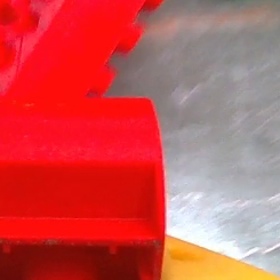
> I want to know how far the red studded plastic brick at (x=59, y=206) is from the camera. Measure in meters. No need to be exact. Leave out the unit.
0.07
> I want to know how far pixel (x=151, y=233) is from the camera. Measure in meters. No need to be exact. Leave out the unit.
0.07
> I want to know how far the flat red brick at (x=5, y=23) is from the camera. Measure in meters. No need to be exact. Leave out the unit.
0.13
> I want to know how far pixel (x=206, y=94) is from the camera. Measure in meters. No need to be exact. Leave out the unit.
0.16
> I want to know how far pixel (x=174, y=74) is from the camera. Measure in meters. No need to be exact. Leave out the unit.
0.16
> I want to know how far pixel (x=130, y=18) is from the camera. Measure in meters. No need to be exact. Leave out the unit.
0.13
